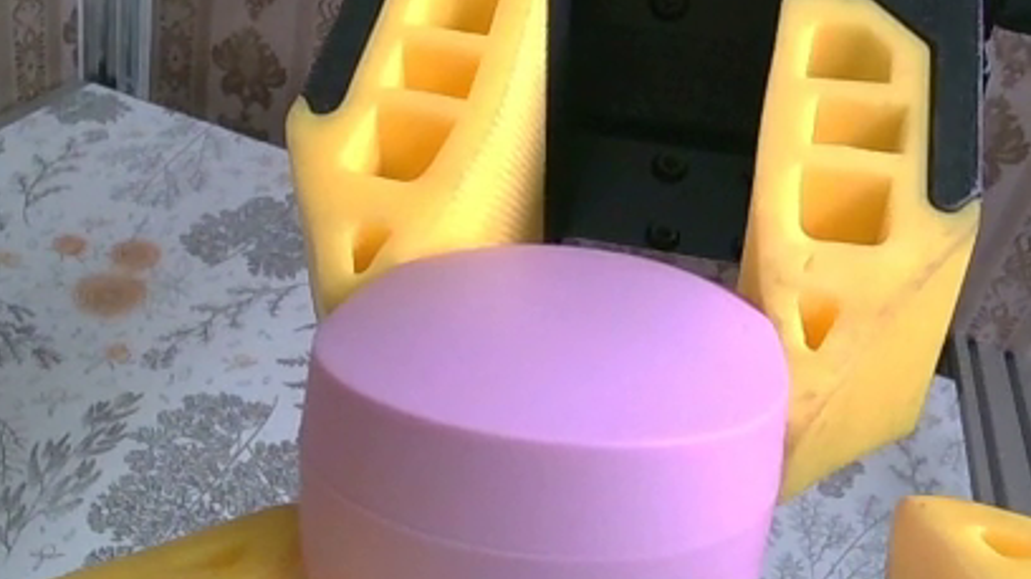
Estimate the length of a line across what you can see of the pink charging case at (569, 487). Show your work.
Actual size ≈ 3.5 cm
Edge pixels: (301, 456), (773, 512)
Size in pixels = √((773 - 301)² + (512 - 456)²) = 475 px
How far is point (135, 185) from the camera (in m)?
0.676
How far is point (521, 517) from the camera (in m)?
0.064
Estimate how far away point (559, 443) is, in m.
0.063
